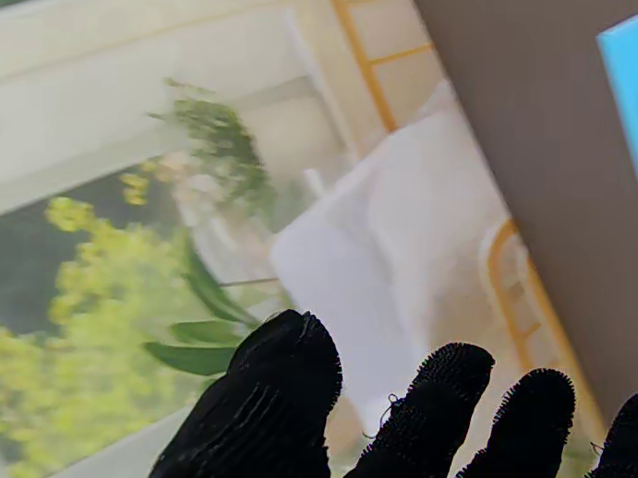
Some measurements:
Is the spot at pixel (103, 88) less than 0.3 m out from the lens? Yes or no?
No.

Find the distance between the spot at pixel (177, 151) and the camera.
About 41.0 cm.

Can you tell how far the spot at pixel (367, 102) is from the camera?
About 43.9 cm.

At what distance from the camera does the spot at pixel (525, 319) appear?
About 45.2 cm.

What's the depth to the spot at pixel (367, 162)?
About 43.3 cm.

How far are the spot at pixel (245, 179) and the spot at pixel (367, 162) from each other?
About 10.1 cm.

